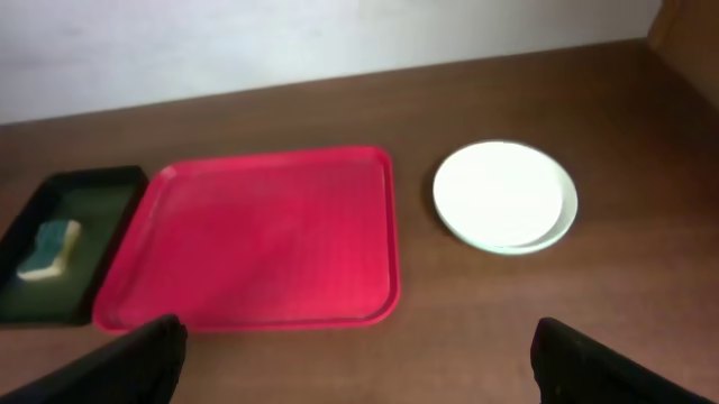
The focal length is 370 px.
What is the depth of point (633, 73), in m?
0.670
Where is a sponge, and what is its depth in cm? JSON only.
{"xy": [43, 265], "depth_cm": 52.0}
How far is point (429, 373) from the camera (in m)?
0.398
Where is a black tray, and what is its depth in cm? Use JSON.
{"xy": [93, 196], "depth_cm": 63.3}
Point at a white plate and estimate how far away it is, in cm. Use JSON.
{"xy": [506, 192], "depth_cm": 52.8}
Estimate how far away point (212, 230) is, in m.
0.556
